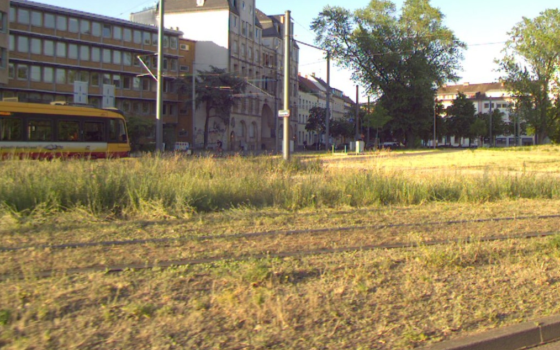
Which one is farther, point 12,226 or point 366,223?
point 366,223

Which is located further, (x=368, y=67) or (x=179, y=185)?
(x=368, y=67)

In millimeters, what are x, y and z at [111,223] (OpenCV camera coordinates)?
(-2498, 684, 8227)

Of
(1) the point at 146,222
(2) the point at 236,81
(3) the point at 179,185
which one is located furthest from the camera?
(2) the point at 236,81

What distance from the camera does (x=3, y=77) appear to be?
55.6 m

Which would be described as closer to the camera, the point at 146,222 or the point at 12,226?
the point at 12,226

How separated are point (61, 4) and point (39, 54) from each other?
6616 millimetres

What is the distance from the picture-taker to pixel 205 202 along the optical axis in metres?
10.2

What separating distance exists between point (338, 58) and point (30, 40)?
3820 cm

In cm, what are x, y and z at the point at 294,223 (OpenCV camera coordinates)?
(23, 72, 865)

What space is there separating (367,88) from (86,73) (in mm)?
36541

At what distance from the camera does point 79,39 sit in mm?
66433

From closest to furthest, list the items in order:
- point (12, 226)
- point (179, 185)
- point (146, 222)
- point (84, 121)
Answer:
point (12, 226), point (146, 222), point (179, 185), point (84, 121)

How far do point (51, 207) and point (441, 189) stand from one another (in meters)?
8.53

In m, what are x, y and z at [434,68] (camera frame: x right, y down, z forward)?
(22.50, -14.87, 77.56)

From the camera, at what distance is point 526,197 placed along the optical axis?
12.9m

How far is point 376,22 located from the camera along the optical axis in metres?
68.2

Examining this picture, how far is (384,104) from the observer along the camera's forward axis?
238 feet

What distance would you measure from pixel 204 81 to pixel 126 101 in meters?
10.8

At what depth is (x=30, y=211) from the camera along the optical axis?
8904 millimetres

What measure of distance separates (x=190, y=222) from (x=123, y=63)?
67400mm

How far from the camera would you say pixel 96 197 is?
9.40 metres

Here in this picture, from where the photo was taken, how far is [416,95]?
72.2 metres
